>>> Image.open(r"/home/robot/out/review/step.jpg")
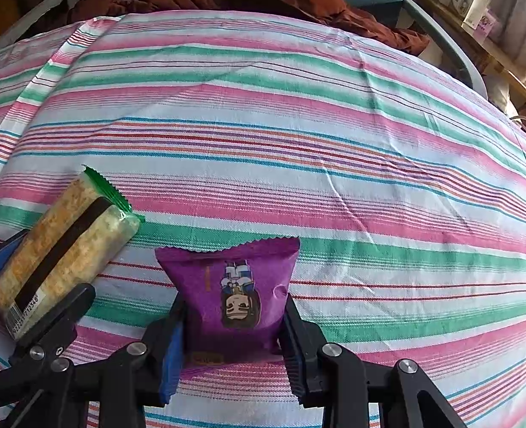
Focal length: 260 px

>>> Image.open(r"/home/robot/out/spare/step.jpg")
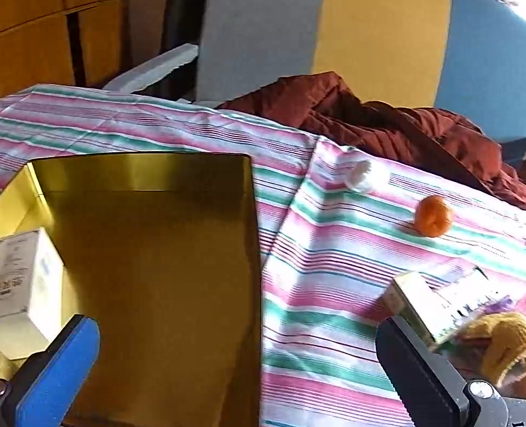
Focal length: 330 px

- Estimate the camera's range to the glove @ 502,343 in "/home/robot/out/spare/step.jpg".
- about 20.7 cm
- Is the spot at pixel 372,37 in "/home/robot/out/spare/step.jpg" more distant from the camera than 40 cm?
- yes
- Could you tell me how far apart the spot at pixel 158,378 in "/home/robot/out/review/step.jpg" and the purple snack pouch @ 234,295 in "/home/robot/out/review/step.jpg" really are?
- about 4.0 cm
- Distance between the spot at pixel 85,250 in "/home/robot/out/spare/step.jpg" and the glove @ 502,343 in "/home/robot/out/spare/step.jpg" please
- about 39.4 cm
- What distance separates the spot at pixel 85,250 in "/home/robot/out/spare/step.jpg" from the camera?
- about 29.6 cm
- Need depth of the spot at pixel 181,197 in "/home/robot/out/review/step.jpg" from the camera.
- about 14.4 cm
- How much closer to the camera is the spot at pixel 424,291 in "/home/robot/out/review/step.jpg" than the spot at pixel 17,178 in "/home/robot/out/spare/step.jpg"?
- 16.2 cm
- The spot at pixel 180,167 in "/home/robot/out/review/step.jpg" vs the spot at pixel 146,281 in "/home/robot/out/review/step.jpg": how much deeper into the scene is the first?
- about 3.1 cm
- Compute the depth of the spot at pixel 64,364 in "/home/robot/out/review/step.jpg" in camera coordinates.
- about 5.3 cm
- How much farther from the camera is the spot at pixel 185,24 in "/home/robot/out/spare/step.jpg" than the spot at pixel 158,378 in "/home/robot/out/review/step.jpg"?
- 95.9 cm
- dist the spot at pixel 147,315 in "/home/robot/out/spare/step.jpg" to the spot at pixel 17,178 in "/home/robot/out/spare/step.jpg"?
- about 23.1 cm
